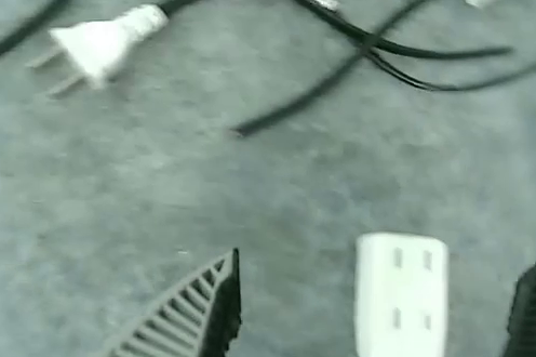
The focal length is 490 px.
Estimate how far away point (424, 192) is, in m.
0.215
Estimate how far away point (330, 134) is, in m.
0.210
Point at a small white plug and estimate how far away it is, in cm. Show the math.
Pixel: (96, 47)
Endpoints: (93, 21), (108, 80)
Apparent size = √((108 − 93)² + (80 − 21)²) = 61 px
Actual size ≈ 2.3 cm
Distance = focal length × actual size / apparent size = 490 × 2.3 / 61 = 18.5 cm
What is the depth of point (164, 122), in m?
0.194
